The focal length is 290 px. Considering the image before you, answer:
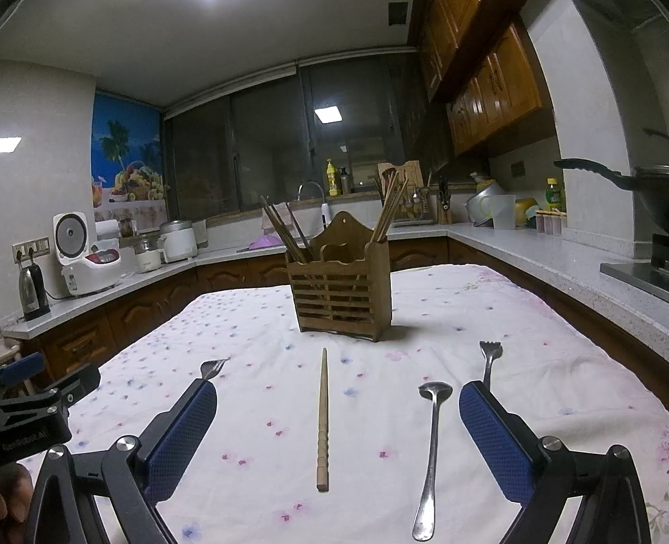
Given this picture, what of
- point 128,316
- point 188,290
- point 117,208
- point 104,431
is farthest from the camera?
point 117,208

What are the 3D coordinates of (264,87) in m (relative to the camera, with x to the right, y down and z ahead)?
(-0.582, -1.558, 2.053)

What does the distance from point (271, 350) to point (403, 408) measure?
227 millimetres

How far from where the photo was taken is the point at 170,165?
225.2cm

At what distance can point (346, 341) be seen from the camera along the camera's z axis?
1.352 feet

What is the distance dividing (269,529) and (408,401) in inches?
6.85

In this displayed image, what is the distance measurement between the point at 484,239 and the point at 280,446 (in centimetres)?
94.5

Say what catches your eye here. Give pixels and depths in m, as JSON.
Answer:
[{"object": "holder", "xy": [340, 289], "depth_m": 0.420}]

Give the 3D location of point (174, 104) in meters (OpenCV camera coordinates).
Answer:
(-1.488, -1.607, 2.110)

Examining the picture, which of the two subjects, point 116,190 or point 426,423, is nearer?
point 426,423

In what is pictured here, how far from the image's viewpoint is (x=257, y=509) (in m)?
0.147

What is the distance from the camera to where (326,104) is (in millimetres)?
2023

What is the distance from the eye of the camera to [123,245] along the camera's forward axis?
1.607 metres

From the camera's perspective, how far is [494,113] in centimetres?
106.2

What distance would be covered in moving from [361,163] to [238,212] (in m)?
1.013

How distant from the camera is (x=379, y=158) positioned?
202.4 centimetres

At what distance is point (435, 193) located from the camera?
5.651 feet

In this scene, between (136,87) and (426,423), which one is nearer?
(426,423)
